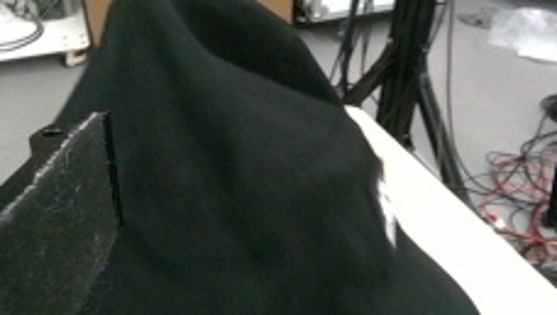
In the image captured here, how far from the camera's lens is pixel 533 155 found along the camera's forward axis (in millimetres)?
1618

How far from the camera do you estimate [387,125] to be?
1494mm

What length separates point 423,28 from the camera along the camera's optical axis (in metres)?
1.343

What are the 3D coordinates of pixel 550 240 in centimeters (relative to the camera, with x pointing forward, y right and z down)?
(133.4, 67.7, 20.5)

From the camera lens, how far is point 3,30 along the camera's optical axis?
1.935 m

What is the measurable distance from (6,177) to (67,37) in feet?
2.197

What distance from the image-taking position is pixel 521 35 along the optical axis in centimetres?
223.0

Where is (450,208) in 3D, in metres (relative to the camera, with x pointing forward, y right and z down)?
(0.536, 0.172, 0.051)

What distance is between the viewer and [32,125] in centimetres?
164.4

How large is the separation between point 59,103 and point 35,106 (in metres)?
0.077

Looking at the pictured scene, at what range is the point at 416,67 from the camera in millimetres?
1383

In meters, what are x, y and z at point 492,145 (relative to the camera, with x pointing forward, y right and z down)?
(1.673, 0.673, -0.040)

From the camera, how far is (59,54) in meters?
1.971

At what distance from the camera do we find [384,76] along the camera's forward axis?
1.443 metres
